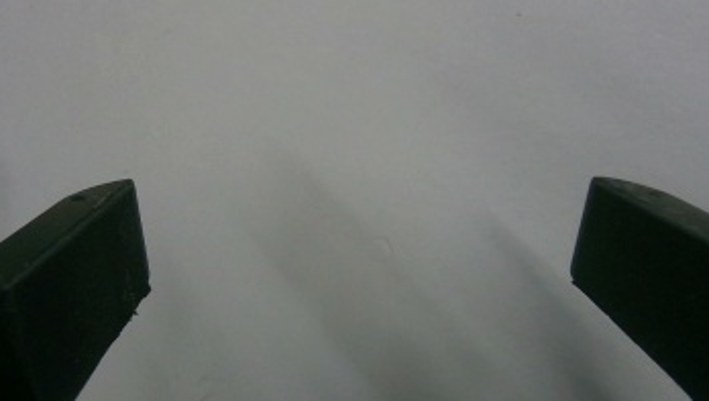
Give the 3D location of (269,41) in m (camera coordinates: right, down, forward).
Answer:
(-0.031, -0.058, 0.161)

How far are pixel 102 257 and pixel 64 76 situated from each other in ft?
0.45

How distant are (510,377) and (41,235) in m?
0.10

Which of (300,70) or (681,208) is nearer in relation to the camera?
(681,208)

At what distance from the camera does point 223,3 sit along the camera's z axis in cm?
17.2

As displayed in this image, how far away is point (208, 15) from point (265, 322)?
0.12 metres

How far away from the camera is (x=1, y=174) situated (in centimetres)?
15.7

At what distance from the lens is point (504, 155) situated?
131 mm

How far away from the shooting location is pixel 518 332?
113 mm

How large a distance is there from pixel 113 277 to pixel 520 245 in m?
0.10

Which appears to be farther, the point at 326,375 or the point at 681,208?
the point at 326,375

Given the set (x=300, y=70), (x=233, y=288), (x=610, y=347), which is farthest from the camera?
(x=300, y=70)

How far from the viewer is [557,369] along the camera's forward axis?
10.9 centimetres

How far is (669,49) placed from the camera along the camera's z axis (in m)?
0.14

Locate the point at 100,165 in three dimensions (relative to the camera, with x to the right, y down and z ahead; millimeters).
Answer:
(-90, -12, 152)

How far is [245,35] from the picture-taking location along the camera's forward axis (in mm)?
164

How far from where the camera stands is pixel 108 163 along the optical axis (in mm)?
151

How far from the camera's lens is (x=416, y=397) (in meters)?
0.11

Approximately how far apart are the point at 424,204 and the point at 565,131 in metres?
0.05

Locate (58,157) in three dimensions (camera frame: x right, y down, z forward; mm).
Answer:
(-109, -16, 156)

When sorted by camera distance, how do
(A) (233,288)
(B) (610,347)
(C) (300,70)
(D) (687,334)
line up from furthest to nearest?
(C) (300,70) → (A) (233,288) → (B) (610,347) → (D) (687,334)

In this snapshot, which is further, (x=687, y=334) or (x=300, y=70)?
(x=300, y=70)

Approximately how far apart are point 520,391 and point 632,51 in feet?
0.34
